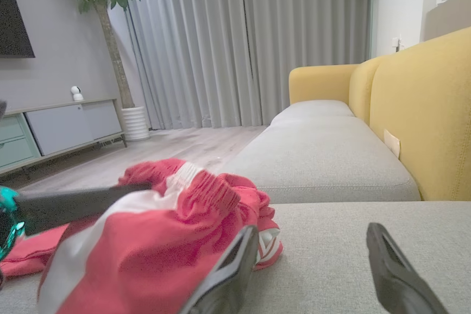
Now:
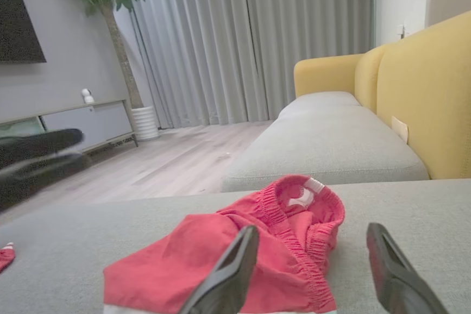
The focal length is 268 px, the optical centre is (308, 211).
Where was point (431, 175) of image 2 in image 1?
[421, 193]
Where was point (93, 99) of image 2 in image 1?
[82, 97]
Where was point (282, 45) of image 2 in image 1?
[278, 51]
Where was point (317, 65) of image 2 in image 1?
[312, 73]
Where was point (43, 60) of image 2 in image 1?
[32, 55]
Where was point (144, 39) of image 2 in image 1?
[138, 38]
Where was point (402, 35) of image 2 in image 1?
[398, 48]
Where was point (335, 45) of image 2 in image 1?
[331, 54]
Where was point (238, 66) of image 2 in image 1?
[233, 69]
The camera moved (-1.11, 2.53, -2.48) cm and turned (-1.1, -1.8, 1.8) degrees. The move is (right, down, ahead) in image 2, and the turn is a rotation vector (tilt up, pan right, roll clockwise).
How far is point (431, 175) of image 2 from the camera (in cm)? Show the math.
Match in image 1: (421, 193)
Lens distortion: small
Without the rotation = (421, 193) rotated by (1.1, 1.8, -1.8) degrees = (431, 184)
Parallax in y = 184 − 175 = 9 px, too small to triangulate
Estimated depth ≈ 72.7 cm
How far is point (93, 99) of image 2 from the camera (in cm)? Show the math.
Match in image 1: (82, 97)
Lens distortion: too large to triangulate
Estimated depth ≈ 271.3 cm
